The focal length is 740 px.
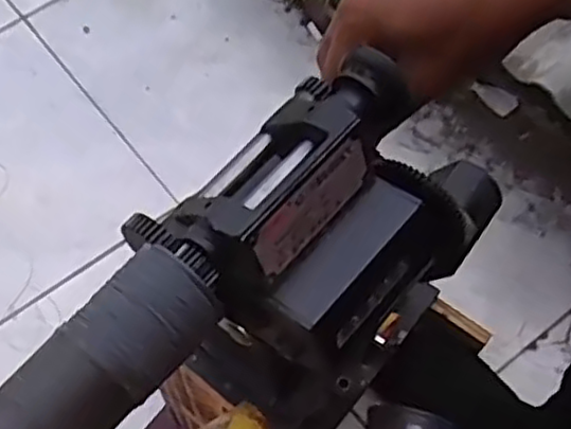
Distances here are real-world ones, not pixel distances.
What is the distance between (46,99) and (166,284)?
798mm

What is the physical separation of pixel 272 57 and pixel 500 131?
322 mm

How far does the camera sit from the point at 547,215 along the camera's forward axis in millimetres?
966

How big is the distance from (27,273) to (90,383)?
2.161 ft

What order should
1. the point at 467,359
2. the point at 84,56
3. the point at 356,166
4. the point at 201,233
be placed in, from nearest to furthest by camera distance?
the point at 201,233 → the point at 356,166 → the point at 467,359 → the point at 84,56

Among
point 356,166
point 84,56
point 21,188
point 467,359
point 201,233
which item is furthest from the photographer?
point 84,56

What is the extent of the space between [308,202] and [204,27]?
2.626ft

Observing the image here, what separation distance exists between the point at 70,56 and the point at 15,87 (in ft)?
0.287

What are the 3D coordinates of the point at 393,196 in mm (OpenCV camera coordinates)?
(47, -8, 334)

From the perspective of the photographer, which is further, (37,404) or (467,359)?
(467,359)

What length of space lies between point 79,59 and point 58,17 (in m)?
0.085

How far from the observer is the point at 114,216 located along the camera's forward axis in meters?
0.906

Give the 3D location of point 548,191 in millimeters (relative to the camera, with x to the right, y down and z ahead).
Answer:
(334, -28, 978)

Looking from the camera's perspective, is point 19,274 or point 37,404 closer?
point 37,404

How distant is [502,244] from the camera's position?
94.0 cm

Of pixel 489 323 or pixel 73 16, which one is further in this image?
pixel 73 16

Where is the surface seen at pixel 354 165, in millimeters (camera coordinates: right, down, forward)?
(30, -21, 331)

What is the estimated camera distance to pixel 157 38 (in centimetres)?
104.9

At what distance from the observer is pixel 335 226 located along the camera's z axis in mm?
328

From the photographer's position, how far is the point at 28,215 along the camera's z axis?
2.990ft

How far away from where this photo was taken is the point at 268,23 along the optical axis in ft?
3.499

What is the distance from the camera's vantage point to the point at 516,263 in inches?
36.72

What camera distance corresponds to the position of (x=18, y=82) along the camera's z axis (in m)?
1.004
